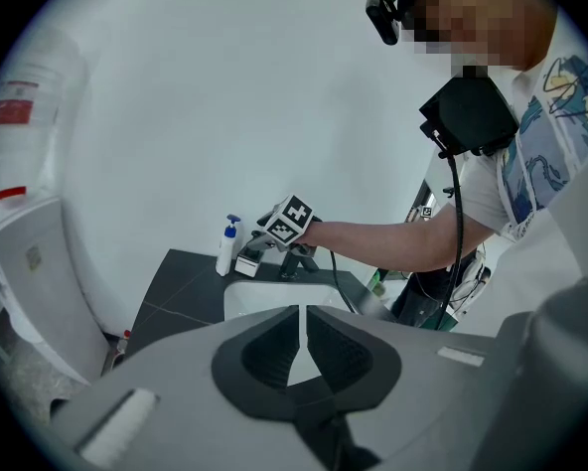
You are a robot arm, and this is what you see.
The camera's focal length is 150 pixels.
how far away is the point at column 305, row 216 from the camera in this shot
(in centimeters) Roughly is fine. 30
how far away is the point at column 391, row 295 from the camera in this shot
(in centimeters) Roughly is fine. 127
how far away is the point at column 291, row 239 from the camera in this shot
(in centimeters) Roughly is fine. 31
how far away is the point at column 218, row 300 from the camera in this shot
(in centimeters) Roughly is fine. 33
